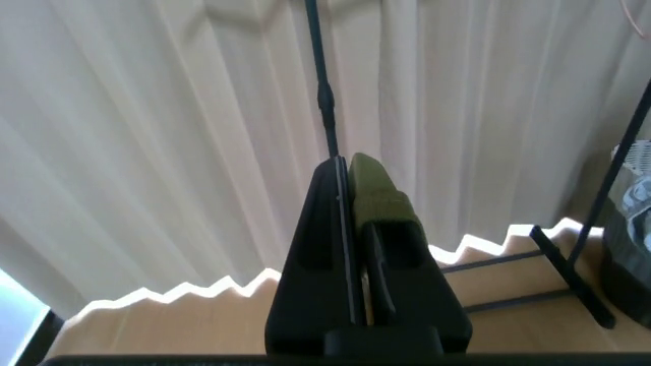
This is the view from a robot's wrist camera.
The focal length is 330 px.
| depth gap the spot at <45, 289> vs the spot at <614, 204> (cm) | 33.7 |
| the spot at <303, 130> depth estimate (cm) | 93.9 |
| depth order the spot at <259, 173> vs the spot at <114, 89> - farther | spot at <259, 173> |
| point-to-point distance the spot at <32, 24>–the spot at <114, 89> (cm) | 19.2 |
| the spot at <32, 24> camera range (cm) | 73.4 |
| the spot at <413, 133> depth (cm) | 89.7 |
